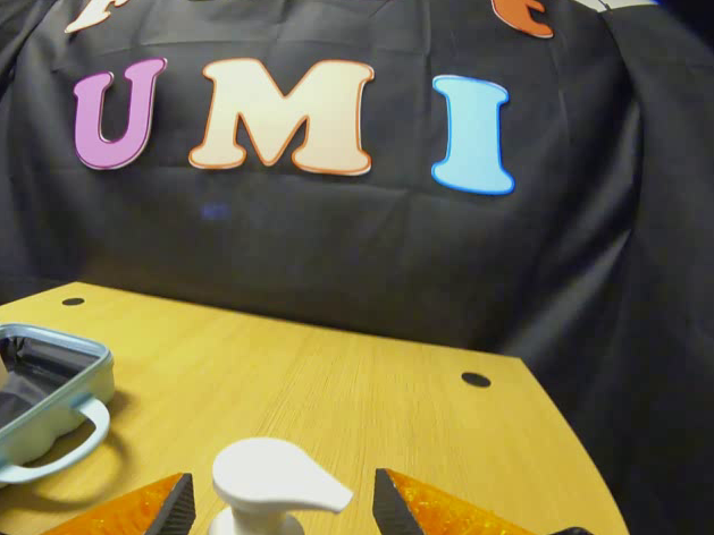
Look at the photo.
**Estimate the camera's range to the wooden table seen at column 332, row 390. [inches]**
20.5 inches.

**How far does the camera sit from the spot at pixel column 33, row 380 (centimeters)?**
31.0 centimeters.

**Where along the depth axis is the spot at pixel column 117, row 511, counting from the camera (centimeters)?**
7.7 centimeters.

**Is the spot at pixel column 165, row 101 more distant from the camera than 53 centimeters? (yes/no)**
Yes.

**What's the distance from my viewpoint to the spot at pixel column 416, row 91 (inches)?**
28.3 inches.

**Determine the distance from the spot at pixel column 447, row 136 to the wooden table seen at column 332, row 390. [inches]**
24.7 inches.

